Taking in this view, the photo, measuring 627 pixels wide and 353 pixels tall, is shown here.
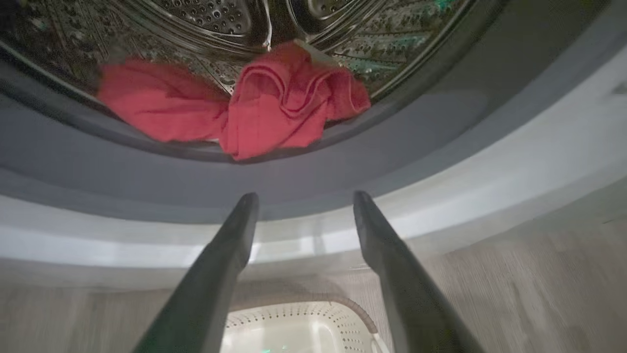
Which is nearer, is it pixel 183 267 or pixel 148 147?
pixel 148 147

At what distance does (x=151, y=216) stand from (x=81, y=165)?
0.198ft

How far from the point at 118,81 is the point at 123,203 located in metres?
0.098

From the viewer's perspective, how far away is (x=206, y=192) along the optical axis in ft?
0.645

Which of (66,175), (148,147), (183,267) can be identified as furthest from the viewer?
(183,267)

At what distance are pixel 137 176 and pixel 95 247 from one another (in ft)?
0.335

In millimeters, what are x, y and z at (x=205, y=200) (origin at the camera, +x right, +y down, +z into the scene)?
(-88, 12, 194)

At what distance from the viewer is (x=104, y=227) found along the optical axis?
8.00 inches

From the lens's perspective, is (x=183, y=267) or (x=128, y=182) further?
(x=183, y=267)

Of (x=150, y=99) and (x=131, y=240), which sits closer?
(x=150, y=99)

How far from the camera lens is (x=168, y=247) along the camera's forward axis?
0.250 meters

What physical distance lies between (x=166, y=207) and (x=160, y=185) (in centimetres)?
2.0

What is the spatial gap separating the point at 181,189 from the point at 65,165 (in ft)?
0.252

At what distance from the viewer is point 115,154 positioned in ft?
0.603

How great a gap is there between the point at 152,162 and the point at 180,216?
52 mm

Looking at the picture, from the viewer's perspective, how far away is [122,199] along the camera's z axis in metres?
0.173

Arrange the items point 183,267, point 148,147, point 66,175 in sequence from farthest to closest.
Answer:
point 183,267 > point 148,147 > point 66,175

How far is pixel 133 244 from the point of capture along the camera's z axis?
0.235m

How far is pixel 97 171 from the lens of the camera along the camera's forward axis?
0.171 meters

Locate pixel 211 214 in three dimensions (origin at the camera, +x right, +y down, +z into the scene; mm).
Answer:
(-82, 22, 192)

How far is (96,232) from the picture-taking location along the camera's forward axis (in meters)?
0.207

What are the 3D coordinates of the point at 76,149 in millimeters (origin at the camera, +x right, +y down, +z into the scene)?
(-176, -27, 170)

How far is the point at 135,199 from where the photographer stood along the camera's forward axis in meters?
0.177
